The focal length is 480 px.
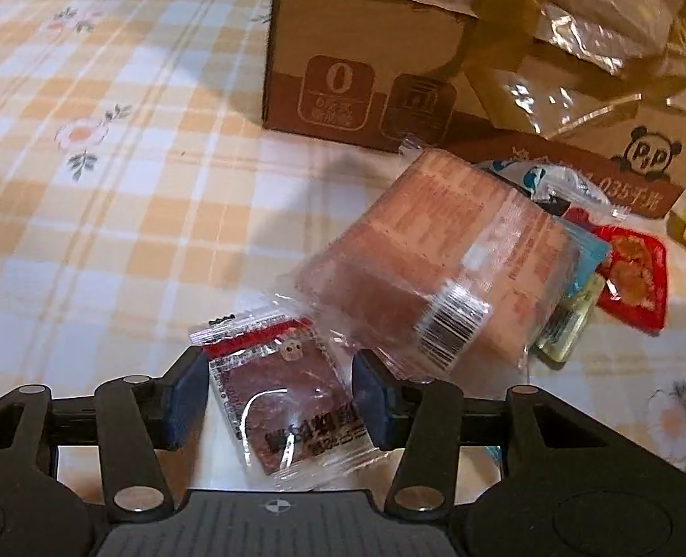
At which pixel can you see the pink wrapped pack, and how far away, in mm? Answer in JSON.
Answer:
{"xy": [442, 260], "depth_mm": 160}

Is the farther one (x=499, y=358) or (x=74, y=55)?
(x=74, y=55)

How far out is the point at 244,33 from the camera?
0.333 meters

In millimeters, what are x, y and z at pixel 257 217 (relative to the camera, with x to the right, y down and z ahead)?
(-39, -28, 214)

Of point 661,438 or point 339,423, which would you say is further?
point 661,438

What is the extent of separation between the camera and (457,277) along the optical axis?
156 mm

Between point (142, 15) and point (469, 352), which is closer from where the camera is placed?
point (469, 352)

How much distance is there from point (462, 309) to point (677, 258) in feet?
0.761

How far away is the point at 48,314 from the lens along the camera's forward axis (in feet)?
0.524

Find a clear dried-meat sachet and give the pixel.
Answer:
[289,410]

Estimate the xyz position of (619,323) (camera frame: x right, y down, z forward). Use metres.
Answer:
(0.148, 0.026, 0.222)

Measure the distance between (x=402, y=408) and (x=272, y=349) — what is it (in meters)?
0.064

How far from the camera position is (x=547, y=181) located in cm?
21.0

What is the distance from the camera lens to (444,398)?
0.098 meters

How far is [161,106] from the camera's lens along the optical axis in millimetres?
252

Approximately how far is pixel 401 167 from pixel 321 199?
56 mm

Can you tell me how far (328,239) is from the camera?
8.45 inches

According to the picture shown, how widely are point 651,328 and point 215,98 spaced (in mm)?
286

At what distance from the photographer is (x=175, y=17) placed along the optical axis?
335 mm
